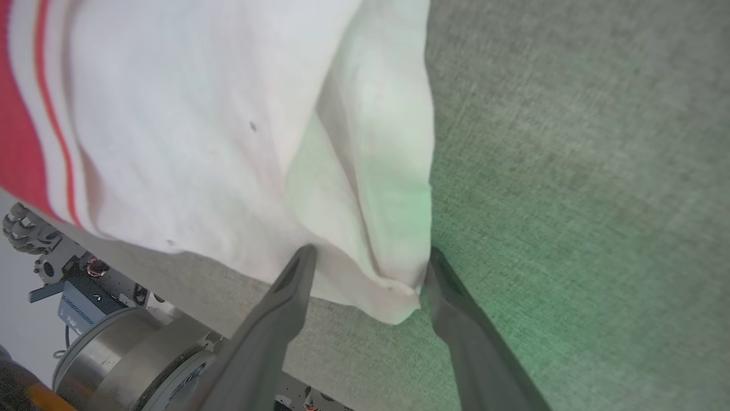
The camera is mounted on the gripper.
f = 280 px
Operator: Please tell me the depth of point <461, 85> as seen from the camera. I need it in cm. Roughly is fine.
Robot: Approx. 7cm
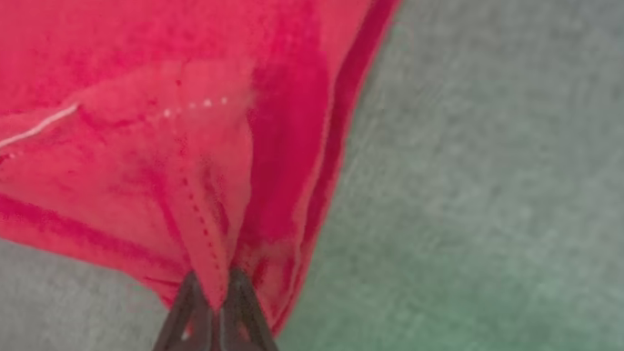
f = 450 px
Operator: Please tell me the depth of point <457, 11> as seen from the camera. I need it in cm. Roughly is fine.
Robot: Approx. 10cm
